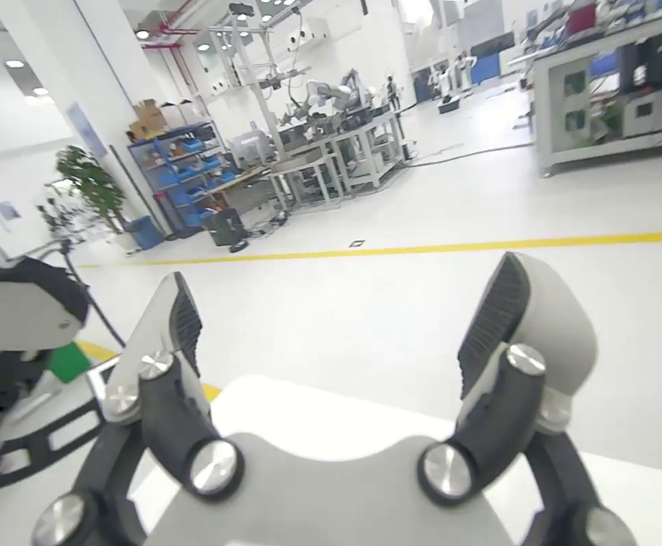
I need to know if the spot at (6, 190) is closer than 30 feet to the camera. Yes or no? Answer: yes
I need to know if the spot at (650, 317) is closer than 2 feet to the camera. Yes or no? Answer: no
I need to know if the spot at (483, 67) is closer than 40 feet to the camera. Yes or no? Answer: yes
